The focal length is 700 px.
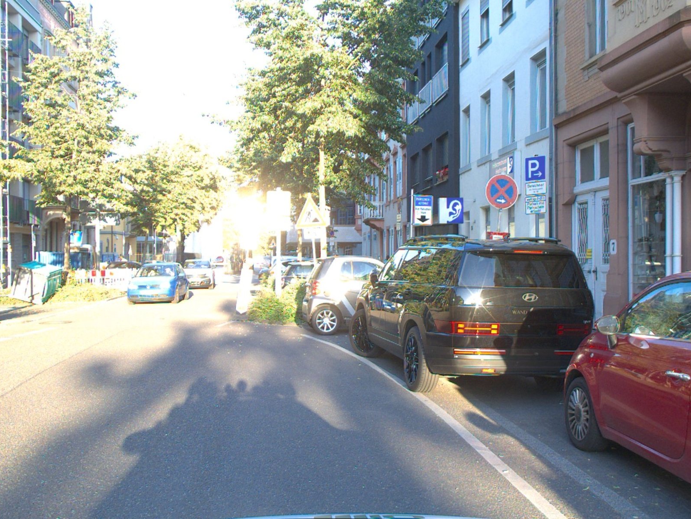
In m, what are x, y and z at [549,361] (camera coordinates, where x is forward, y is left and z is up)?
(7.28, -2.12, -1.01)

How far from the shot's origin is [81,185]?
2675cm

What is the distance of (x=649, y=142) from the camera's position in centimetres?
1102

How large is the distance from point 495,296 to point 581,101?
940cm

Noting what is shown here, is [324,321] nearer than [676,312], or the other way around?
[676,312]

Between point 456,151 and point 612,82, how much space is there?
44.5ft

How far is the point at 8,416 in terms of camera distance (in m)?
6.66

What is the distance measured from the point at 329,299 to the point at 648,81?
6.89 metres

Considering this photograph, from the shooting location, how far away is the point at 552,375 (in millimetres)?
7555

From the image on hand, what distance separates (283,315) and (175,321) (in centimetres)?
260

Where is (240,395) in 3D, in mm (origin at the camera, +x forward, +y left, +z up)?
(7696, 1164, -1437)

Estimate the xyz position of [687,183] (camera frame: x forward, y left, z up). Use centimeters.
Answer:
(1110, -539, 114)

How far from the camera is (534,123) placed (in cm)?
1815

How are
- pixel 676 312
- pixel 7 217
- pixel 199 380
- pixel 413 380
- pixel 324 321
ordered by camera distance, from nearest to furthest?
pixel 676 312 → pixel 413 380 → pixel 199 380 → pixel 324 321 → pixel 7 217

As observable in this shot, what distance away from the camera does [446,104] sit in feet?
85.0

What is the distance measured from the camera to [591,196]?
15.3m

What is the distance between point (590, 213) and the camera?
50.4 feet

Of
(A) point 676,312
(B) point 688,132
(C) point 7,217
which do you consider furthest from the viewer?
(C) point 7,217

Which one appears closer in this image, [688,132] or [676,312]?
[676,312]

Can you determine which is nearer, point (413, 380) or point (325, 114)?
point (413, 380)

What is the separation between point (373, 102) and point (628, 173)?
6.89m

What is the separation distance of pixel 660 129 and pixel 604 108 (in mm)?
3231

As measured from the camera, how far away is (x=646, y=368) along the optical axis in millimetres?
4842
